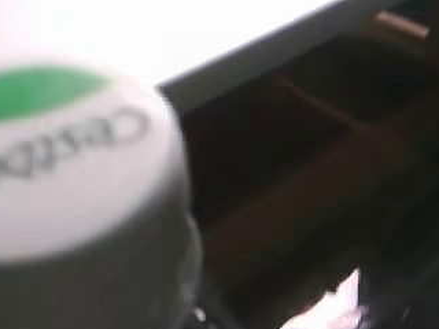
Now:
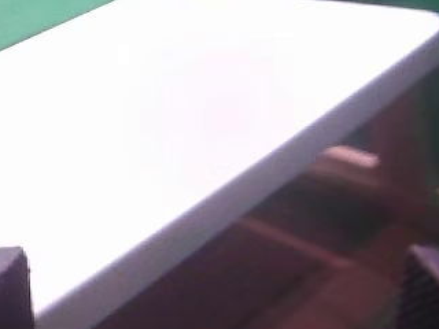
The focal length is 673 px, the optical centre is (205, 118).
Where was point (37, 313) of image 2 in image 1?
on the gripper
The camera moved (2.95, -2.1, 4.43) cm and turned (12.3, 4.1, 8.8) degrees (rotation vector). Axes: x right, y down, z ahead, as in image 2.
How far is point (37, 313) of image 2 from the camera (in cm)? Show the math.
Match in image 1: it moves with the camera, so can't triangulate
Depth ≈ 10.8 cm
